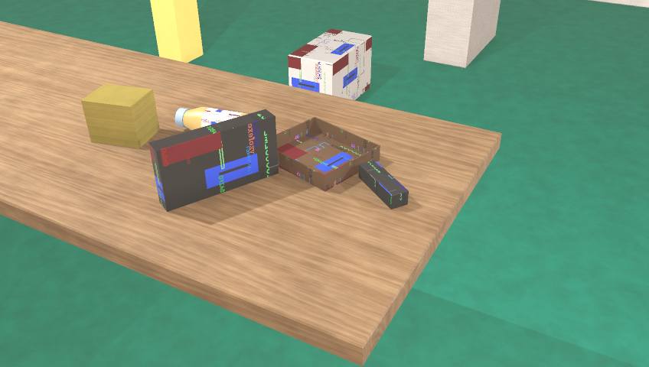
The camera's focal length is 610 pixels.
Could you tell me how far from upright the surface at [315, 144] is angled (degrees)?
90 deg
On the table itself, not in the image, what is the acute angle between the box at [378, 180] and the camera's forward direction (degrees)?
26 deg
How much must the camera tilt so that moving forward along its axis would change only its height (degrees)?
57 deg
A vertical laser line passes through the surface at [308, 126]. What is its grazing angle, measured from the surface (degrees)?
0 deg
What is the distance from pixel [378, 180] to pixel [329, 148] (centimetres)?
14 cm
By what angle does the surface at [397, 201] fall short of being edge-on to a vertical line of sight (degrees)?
0 deg
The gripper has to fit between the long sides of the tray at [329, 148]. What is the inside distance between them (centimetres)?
11 cm
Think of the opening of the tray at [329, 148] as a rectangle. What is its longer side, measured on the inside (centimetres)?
13 cm
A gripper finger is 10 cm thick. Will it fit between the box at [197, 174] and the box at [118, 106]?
yes
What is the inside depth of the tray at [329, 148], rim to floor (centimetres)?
2 cm
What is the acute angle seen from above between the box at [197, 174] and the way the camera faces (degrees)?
57 deg
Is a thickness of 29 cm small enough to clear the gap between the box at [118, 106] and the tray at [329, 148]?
no
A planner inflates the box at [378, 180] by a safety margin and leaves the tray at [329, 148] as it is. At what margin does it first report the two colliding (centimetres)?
1 cm
